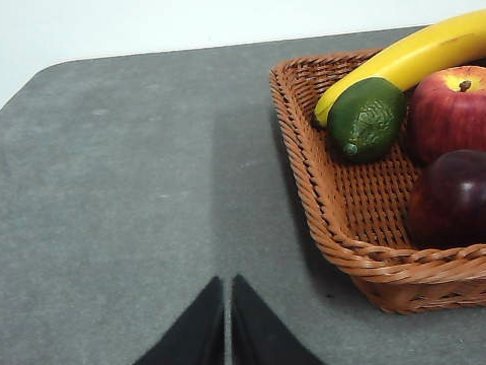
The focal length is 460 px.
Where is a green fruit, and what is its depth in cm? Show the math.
Location: (368, 113)
Opposite edges: (337, 100), (395, 138)
Size in pixels = sqrt((395 - 337)**2 + (138 - 100)**2) = 69 px
True size ~ 5.2 cm
Distance = focal length * true size / size in pixels = 460 * 5.2 / 69 = 34.7 cm
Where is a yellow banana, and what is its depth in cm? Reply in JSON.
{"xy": [462, 39], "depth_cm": 37.7}
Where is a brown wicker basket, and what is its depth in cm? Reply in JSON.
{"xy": [354, 203], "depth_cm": 32.8}
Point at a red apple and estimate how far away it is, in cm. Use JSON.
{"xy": [460, 107], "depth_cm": 30.8}
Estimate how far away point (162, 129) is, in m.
0.481
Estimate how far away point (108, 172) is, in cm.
41.5
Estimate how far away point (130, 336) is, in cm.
26.0
